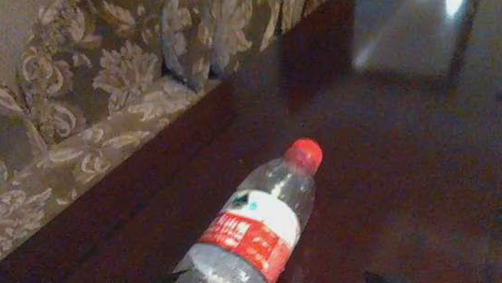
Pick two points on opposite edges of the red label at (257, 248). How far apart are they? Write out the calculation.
Actual size ≈ 5.9 cm
Edges: (213, 220), (284, 265)
Apparent size = √((284 - 213)² + (265 - 220)²) = 84 px
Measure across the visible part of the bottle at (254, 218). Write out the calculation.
Actual size ≈ 5.9 cm
Edges: (226, 204), (296, 241)
Apparent size = √((296 - 226)² + (241 - 204)²) = 79 px
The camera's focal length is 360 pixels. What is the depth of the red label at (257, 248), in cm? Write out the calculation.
Depth = focal length × actual size / apparent size = 360 × 5.9 / 84 = 25.3 cm
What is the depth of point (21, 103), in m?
1.154
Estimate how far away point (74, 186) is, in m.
0.998
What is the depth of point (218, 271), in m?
0.235
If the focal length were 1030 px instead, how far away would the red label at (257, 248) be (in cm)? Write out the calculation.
Depth = focal length × actual size / apparent size = 1030 × 5.9 / 84 = 72.3 cm
